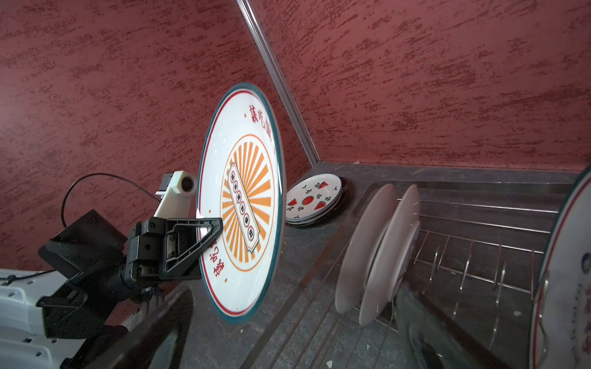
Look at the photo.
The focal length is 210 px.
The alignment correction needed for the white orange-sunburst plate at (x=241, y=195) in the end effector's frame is 49 millimetres to the left and 20 millimetres down.
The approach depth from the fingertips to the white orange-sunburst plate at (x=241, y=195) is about 119 millimetres.
